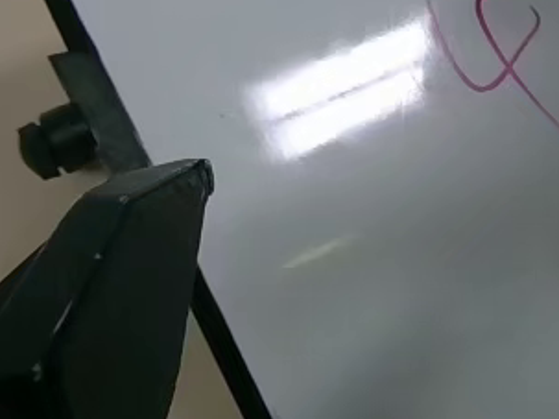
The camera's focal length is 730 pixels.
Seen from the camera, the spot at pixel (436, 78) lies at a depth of 18 centimetres.
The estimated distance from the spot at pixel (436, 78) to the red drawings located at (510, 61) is 2 centimetres.
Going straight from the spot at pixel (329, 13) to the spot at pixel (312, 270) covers 6 centimetres.
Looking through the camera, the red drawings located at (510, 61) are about 18 centimetres away.
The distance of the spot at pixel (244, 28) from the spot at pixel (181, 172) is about 8 centimetres.
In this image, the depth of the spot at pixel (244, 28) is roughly 17 centimetres.
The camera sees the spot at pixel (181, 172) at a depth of 10 centimetres.
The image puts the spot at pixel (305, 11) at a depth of 17 centimetres.
